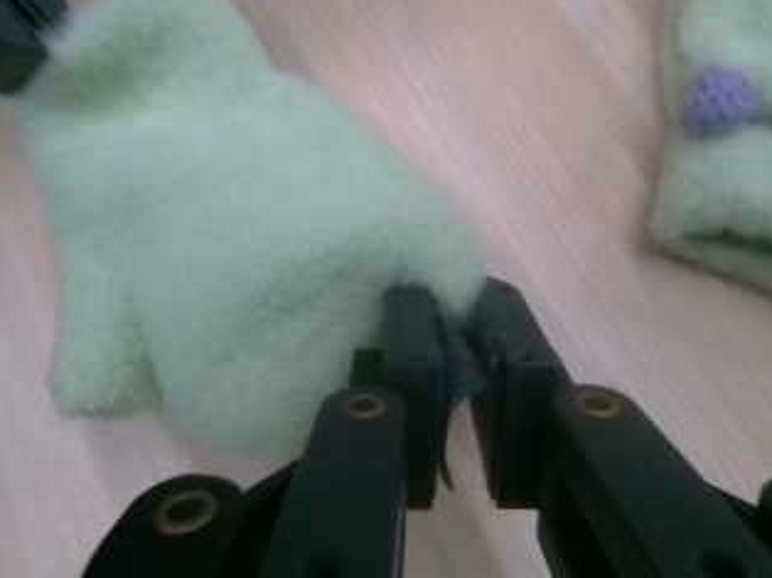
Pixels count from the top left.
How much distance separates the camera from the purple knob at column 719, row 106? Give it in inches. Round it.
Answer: 5 in
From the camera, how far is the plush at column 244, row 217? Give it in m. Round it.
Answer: 0.10 m
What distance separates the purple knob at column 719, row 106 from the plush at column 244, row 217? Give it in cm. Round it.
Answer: 11 cm
